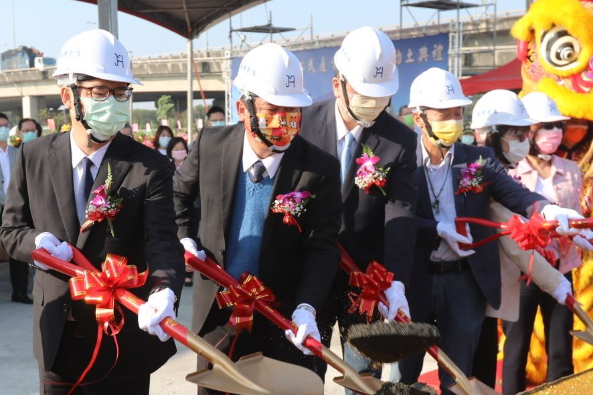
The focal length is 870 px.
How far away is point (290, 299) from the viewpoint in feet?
10.5

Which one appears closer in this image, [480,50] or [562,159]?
[562,159]

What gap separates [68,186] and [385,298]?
1.33 metres

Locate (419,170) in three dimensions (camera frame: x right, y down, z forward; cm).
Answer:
(57, -12, 412)

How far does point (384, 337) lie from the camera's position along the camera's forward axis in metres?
3.04

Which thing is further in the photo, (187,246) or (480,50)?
(480,50)

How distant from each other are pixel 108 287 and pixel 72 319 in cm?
30

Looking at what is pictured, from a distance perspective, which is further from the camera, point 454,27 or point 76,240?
point 454,27

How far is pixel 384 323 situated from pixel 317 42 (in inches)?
975

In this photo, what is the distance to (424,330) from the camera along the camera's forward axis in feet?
10.2

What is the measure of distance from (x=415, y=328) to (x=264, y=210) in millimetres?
681

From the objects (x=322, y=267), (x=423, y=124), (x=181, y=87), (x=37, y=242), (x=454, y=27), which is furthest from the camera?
(x=181, y=87)

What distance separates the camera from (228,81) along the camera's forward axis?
803 inches

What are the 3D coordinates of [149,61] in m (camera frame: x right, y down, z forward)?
(-6.41, -5.89, 37.79)

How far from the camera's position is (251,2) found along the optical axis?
12836 mm

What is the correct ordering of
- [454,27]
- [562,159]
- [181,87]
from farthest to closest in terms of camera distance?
1. [181,87]
2. [454,27]
3. [562,159]

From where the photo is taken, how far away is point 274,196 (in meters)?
3.11

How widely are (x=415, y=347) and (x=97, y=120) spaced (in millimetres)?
1360

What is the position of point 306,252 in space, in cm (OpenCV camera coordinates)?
(3, 20, 319)

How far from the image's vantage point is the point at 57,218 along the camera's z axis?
2812 millimetres

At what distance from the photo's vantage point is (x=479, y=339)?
4.61 meters

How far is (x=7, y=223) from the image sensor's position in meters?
2.90

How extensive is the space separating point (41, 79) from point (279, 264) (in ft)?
126
